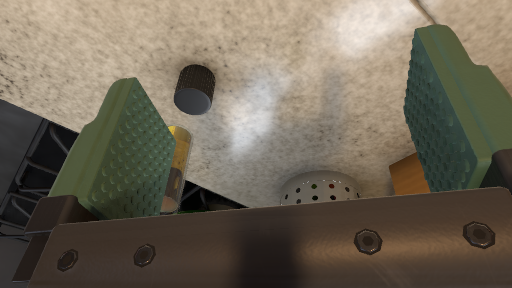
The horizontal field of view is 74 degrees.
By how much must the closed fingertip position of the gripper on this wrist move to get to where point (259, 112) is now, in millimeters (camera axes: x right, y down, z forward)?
(-3, -16, 250)

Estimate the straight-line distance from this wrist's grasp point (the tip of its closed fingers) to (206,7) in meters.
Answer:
0.190

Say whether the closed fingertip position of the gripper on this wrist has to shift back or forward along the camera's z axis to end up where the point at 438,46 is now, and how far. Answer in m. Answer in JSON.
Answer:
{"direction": "back", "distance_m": 0.032}

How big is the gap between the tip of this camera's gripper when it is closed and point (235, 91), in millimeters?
232

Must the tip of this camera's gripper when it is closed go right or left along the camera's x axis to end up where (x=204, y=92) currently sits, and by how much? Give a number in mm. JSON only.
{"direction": "left", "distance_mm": 54}

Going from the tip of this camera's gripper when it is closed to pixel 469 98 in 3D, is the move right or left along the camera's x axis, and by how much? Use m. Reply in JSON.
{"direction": "right", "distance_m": 0.045}

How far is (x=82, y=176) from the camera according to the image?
0.097 meters

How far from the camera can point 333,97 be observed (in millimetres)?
359

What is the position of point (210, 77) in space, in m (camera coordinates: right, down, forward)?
(-0.044, -0.065, 0.333)

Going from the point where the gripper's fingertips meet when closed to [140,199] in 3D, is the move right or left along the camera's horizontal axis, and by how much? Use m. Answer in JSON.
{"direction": "left", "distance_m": 0.047}

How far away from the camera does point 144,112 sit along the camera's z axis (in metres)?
0.128

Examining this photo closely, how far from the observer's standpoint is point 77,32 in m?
0.311

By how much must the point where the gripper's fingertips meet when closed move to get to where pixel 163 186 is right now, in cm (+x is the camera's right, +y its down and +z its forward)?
(-4.4, 3.5, 0.6)

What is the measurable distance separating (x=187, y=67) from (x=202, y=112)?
1.80 inches

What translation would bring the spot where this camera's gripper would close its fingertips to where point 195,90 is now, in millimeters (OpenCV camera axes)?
(-62, -30, 182)

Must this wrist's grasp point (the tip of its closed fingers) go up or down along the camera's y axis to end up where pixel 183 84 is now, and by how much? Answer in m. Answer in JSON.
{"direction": "up", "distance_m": 0.036}

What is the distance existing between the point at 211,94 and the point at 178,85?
0.031m

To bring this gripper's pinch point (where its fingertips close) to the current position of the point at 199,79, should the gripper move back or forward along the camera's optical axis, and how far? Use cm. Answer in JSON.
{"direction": "forward", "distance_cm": 19.1}

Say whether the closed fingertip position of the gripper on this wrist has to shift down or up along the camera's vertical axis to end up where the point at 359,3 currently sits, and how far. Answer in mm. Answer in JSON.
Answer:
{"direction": "up", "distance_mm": 96}

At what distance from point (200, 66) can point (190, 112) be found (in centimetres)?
4.5
